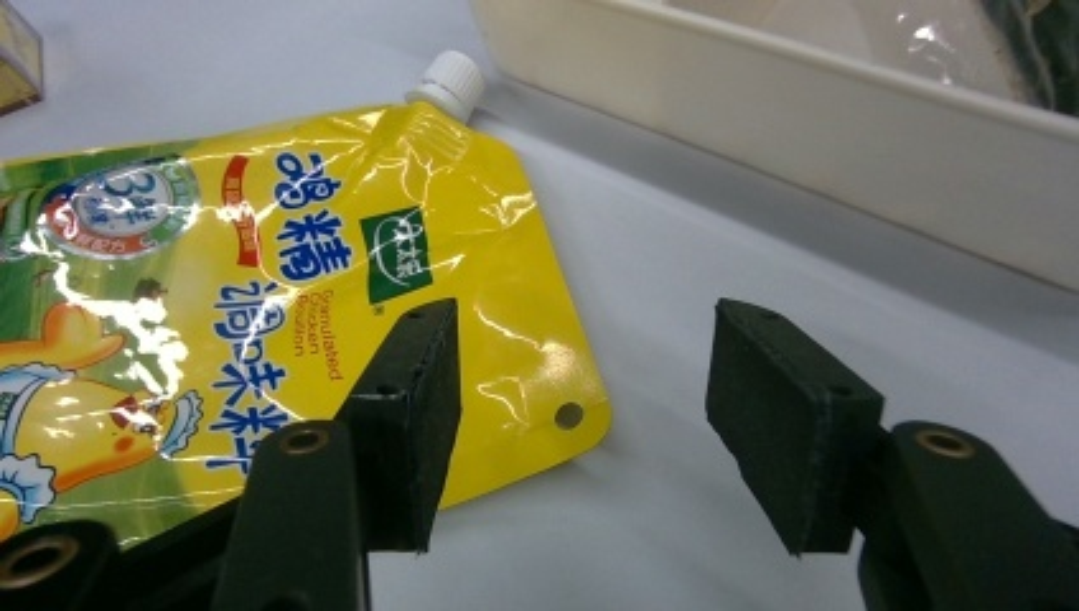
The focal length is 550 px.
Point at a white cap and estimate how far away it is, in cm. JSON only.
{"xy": [451, 82], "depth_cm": 18.0}
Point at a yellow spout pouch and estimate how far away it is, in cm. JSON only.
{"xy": [220, 260], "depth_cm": 16.7}
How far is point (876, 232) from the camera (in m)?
0.154
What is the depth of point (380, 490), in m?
0.071
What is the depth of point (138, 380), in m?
0.146
